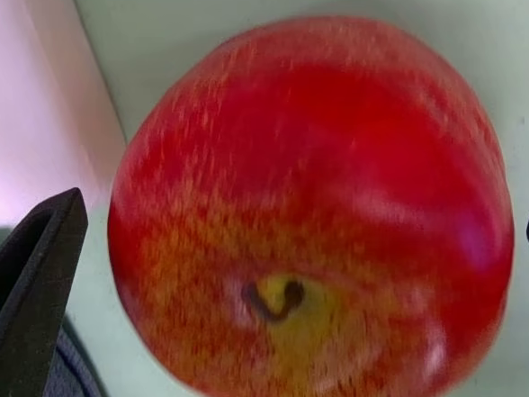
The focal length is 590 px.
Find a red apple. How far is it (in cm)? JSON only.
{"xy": [312, 230], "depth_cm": 8.3}
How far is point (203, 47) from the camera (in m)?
0.147
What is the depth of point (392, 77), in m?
0.089
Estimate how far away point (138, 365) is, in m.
0.213
